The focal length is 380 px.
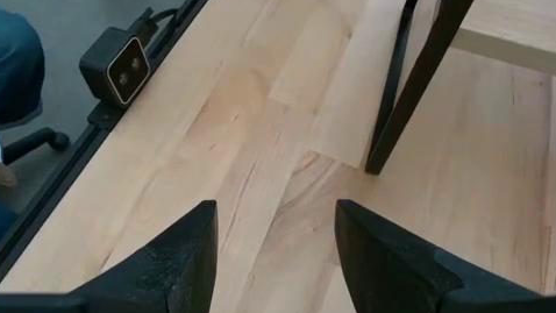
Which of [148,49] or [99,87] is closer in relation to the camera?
[99,87]

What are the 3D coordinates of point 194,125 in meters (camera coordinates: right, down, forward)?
(-0.070, -0.026, 0.311)

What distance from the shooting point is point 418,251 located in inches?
2.98

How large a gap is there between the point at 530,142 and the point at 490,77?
0.231 feet

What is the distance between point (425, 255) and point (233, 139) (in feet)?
0.802

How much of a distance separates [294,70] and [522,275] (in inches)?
9.27

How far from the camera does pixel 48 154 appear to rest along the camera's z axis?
1130 mm

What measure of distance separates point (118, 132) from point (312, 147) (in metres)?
0.160

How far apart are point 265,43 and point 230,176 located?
145 mm

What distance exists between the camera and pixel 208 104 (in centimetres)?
32.2

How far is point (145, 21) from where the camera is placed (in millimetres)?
308

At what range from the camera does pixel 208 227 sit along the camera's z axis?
8.6 centimetres

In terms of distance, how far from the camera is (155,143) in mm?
299

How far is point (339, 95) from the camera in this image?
1.109ft

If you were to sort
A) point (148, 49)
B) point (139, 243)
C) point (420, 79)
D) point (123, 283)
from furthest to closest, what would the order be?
point (148, 49) > point (139, 243) > point (420, 79) > point (123, 283)

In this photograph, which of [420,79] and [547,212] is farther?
[547,212]

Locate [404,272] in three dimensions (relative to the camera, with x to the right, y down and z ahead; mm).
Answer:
(23, 22, 72)

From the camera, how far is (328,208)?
28.6cm

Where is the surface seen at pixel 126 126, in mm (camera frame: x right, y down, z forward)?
(-127, -25, 304)

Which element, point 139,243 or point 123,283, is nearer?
point 123,283

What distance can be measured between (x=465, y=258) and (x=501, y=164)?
9.1cm

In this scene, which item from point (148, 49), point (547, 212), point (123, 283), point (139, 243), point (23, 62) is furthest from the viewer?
point (23, 62)

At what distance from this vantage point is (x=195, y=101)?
1.056 ft
